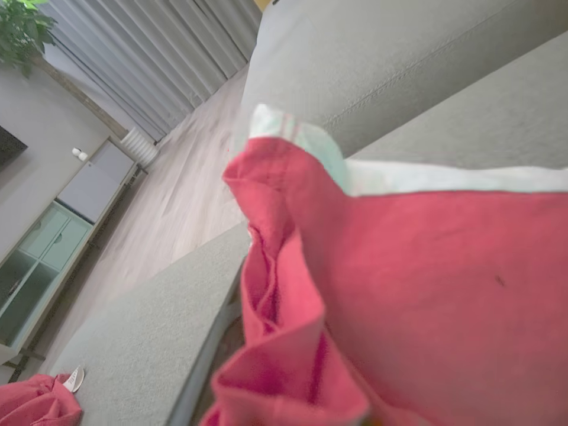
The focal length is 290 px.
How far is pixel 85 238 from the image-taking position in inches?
80.99

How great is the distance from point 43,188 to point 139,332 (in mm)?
2752

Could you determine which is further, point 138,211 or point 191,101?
point 191,101

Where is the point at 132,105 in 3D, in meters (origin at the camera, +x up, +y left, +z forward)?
(1.315, 1.858, 3.561)

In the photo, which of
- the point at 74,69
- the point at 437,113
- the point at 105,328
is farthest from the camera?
the point at 74,69

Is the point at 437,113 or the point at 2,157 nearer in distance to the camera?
the point at 437,113

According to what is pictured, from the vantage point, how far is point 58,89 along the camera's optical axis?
2.890 m

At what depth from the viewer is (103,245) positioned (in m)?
2.256

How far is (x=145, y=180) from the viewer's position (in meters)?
2.800

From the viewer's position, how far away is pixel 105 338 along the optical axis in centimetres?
35.4

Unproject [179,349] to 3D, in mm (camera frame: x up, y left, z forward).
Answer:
(-116, 88, 233)

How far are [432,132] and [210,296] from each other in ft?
0.758

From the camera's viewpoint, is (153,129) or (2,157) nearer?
(2,157)

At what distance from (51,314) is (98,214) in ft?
2.631

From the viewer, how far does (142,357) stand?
0.865 ft

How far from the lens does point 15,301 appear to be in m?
1.577

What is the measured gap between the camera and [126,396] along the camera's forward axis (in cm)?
23.6

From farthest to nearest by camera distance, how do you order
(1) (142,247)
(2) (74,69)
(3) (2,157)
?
(2) (74,69), (3) (2,157), (1) (142,247)

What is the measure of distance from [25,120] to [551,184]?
135.05 inches

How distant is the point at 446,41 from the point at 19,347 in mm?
2195

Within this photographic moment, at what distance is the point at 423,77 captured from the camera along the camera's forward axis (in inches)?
15.96

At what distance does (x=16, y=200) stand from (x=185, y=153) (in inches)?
52.46

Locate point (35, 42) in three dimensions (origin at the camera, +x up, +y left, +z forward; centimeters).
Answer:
(150.0, 217.7, 246.4)
